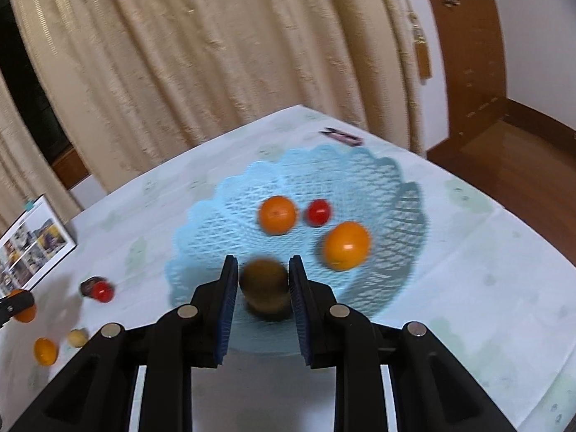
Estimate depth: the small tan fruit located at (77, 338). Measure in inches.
8.4in

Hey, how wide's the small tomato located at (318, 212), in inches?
1.1in

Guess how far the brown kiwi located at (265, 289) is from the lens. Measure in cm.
11.0cm

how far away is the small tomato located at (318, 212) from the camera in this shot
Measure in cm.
23.5cm

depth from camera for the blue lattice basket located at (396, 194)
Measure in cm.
19.0cm

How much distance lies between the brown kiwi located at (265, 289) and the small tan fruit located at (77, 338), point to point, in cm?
27.6cm

